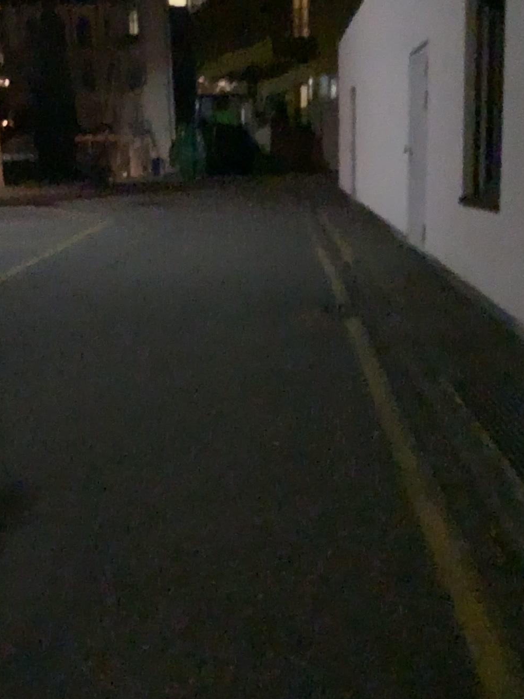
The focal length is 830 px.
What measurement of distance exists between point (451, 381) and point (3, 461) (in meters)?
2.32

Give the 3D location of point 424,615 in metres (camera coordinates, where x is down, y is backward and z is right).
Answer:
(0.77, -2.46, 0.47)

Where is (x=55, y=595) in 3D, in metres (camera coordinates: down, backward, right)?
(0.75, -2.54, -0.63)

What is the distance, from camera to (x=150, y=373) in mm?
4719

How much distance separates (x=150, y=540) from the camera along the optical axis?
289 cm

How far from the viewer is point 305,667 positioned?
2.22 m

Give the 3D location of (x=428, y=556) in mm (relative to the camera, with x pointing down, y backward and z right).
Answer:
(672, -2759, 540)

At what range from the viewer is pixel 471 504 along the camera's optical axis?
3.17 m

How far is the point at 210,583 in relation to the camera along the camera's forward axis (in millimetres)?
2617

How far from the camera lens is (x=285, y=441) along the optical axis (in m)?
3.76

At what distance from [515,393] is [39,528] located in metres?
2.43

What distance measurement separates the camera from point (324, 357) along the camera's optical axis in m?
4.92

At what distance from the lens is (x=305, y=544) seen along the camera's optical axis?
2876mm

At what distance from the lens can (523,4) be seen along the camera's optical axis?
4.62 meters
